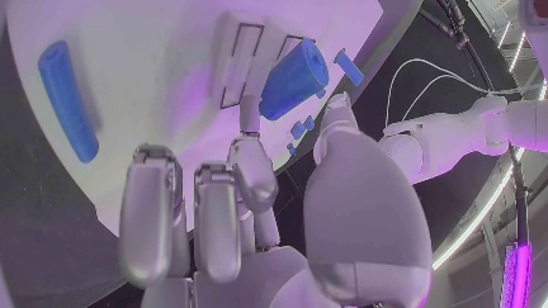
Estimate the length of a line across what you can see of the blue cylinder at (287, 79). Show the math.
Real size ≈ 2.9 cm
Opposite edges: (276, 67), (306, 98)
Apparent size = √((306 − 276)² + (98 − 67)²) = 43 px
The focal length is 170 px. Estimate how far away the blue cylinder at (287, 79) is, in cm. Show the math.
Depth = focal length × real size / apparent size = 170 × 2.9 / 43 = 11.5 cm
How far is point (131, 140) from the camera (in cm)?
8.7
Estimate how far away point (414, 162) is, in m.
0.288
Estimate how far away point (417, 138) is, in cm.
29.7
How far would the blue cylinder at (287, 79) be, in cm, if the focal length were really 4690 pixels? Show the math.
Depth = focal length × real size / apparent size = 4690 × 2.9 / 43 = 316.3 cm
